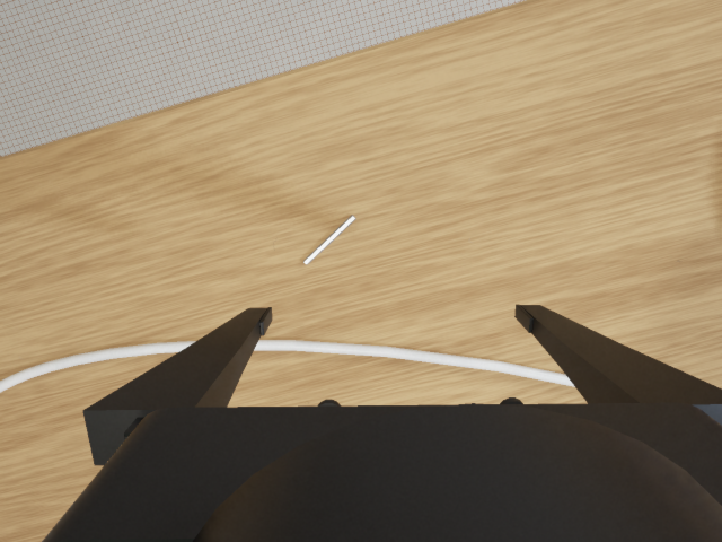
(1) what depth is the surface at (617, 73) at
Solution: ~195 mm
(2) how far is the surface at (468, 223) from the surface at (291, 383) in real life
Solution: ~125 mm
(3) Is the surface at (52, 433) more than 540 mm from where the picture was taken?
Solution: no
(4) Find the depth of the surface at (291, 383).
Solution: ~233 mm
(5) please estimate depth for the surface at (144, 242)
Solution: ~216 mm
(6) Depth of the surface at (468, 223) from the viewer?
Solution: ~212 mm
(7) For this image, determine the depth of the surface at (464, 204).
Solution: ~210 mm
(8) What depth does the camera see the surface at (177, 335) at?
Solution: ~228 mm
